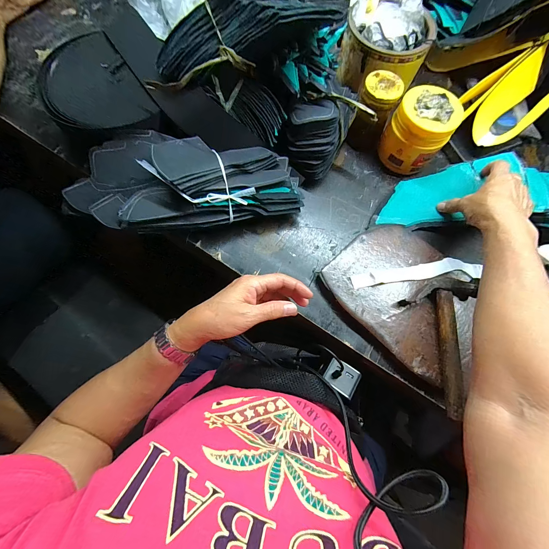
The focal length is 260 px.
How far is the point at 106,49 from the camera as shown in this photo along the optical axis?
1.354 feet

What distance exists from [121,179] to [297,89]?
11.75 inches

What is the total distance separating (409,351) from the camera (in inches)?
14.18

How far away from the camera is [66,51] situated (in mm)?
409

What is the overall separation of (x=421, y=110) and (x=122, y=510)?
1.784 feet

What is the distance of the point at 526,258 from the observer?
28.1 cm

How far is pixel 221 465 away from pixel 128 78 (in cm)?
53.5

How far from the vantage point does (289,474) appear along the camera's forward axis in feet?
0.699

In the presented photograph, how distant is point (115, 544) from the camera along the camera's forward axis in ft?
0.496

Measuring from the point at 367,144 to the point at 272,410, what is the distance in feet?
1.501

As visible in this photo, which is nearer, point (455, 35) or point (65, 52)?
point (65, 52)

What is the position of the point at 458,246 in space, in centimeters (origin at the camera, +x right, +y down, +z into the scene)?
(30.3, -4.6, 42.4)

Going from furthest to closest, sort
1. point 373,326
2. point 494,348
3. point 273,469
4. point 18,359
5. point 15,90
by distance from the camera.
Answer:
point 18,359 → point 15,90 → point 373,326 → point 494,348 → point 273,469

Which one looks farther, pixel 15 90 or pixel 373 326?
pixel 15 90

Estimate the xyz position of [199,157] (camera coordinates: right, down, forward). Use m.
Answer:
(-0.109, -0.169, 0.375)

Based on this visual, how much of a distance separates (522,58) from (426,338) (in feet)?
1.549

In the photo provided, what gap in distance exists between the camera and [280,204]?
0.394 meters

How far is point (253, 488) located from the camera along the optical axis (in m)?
0.198

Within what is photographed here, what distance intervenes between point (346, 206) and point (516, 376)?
1.015ft

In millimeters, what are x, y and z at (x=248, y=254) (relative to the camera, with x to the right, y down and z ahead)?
(-41, -32, 411)

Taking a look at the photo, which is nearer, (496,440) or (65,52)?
(496,440)

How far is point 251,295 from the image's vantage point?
0.976ft

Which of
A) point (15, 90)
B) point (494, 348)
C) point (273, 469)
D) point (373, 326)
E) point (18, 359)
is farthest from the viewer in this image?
point (18, 359)
